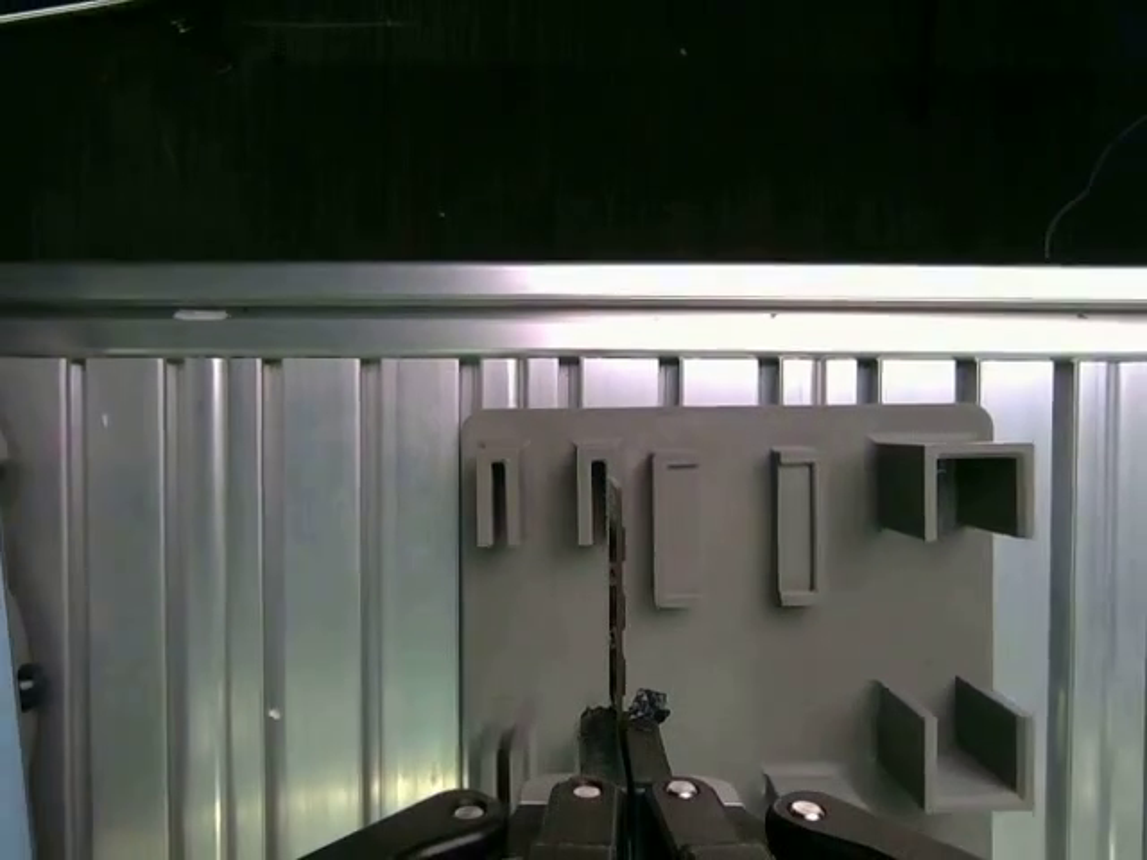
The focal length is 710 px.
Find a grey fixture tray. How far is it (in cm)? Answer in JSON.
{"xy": [810, 541], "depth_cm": 26.7}
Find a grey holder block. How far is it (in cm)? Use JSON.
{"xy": [974, 762], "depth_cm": 26.1}
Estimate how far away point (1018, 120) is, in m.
1.083
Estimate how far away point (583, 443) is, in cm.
27.5
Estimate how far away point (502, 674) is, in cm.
28.0
